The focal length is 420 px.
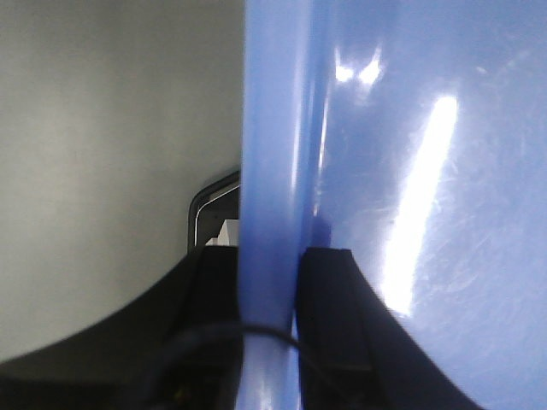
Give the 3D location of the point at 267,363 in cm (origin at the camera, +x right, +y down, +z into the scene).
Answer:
(0.1, 4.4, 10.5)

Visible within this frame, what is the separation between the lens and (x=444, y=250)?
0.16 metres

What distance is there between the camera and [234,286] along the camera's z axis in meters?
0.10

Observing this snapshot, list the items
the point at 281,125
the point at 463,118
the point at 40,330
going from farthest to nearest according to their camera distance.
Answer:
the point at 40,330
the point at 463,118
the point at 281,125

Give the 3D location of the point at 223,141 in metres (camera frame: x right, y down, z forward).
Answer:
(-0.100, -0.112, 1.054)

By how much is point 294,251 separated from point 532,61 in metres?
0.10

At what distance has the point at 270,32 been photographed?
97 mm

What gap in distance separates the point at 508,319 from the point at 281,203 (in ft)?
0.39

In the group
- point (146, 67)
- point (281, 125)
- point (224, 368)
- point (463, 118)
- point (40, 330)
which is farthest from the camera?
point (40, 330)

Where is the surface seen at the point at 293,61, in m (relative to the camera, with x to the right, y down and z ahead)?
(0.007, -0.028, 0.096)

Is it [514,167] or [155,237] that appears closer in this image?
[514,167]

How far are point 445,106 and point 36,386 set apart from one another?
0.444ft

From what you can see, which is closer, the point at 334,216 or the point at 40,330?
the point at 334,216

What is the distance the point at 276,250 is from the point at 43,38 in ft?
3.30

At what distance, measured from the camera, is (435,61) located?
5.40 inches

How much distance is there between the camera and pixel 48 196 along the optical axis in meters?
0.97

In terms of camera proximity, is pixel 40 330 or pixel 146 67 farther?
pixel 40 330

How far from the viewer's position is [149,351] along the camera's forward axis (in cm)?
6.7

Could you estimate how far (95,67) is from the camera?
2.999 ft

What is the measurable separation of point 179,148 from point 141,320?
91.0 cm

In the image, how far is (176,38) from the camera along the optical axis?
94.6cm

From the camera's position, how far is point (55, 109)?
3.015 feet
